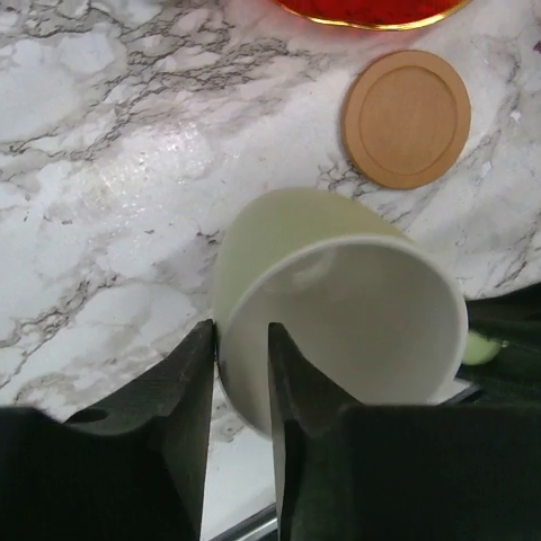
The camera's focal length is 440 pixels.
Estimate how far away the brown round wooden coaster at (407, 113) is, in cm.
28.6
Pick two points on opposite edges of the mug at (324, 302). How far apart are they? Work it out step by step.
Real size ≈ 7.3 cm
Edges: (216, 323), (451, 278)
Size in pixels = √((451 − 216)² + (323 − 278)²) = 239 px
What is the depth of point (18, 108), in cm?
27.2
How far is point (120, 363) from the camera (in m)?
0.32
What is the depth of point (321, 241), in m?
0.12
